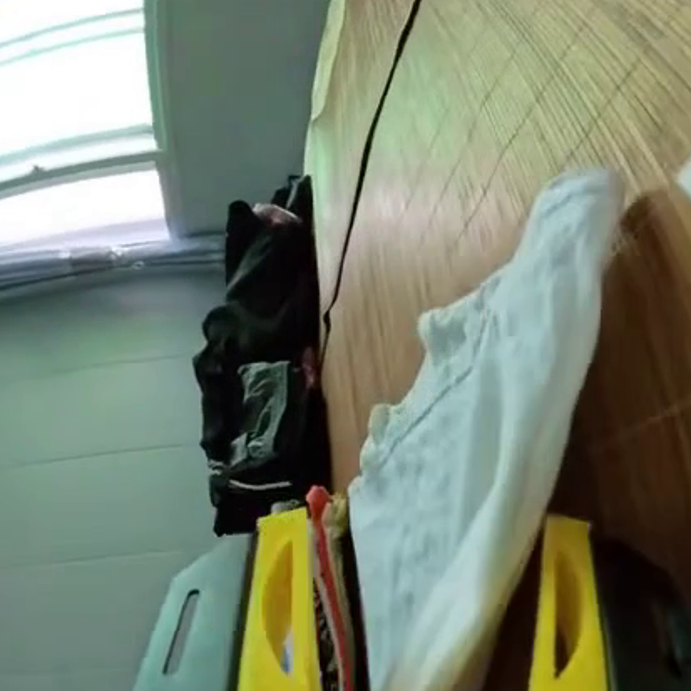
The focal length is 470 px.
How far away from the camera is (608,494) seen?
150mm

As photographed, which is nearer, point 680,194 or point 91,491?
point 680,194

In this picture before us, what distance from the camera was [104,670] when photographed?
1.820 metres

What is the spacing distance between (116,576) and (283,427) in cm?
171.3

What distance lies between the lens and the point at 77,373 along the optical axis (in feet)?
8.698

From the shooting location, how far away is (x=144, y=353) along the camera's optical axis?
2.759m

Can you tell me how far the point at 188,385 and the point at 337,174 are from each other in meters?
2.042

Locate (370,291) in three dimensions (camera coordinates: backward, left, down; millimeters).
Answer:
(-608, -30, -68)

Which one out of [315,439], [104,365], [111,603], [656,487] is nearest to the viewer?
[656,487]

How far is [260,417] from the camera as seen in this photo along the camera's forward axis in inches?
45.99

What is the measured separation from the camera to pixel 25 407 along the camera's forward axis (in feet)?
8.242

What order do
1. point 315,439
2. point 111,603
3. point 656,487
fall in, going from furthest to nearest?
point 111,603
point 315,439
point 656,487

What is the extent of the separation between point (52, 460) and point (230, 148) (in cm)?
184.5

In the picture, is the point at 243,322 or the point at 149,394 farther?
the point at 149,394

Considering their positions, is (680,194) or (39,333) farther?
(39,333)

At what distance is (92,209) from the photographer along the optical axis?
2709 millimetres

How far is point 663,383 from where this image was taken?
5.15 inches

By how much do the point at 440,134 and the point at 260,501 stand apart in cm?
110.3

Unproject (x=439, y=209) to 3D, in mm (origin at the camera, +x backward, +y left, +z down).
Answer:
(-371, -68, -109)

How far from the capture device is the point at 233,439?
1.285 m

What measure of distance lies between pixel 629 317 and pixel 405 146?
1.223 ft

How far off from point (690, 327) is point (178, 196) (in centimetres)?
279.9

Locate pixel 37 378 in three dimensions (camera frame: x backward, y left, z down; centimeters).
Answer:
(-261.2, 185.7, 4.2)
